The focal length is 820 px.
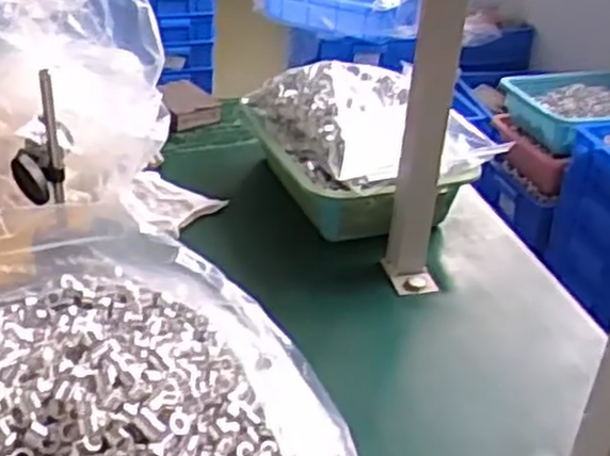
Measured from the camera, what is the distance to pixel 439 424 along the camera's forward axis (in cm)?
65.3

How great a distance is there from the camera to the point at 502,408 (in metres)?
0.651

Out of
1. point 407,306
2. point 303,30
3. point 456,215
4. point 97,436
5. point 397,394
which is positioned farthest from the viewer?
point 303,30

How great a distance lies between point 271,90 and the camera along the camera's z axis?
35.67 inches

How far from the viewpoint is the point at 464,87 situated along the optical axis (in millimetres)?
2071

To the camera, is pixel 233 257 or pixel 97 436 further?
pixel 233 257

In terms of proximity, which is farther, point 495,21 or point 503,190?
point 495,21

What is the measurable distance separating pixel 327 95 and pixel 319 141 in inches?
2.26

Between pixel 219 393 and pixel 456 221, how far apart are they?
0.440 m

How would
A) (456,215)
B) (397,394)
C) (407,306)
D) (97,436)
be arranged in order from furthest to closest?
(456,215), (407,306), (397,394), (97,436)

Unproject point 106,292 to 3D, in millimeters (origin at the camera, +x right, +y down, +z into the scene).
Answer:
(-151, 49, 620)

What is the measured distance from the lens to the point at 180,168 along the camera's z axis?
3.217 feet

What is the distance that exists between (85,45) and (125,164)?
0.150 meters

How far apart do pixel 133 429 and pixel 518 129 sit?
1440 millimetres

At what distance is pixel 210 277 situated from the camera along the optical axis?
1.763 ft

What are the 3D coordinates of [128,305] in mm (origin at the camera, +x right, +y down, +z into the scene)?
(-131, 57, 608)

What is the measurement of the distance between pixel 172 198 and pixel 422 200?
27.8 cm

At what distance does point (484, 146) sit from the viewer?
0.802 m

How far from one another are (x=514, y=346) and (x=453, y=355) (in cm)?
5.2

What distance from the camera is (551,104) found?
1.743 m

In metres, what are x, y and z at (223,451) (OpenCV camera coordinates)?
(-0.046, 0.127, 0.465)

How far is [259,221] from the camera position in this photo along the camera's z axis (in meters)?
0.851

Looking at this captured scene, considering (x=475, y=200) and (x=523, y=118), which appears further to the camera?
(x=523, y=118)
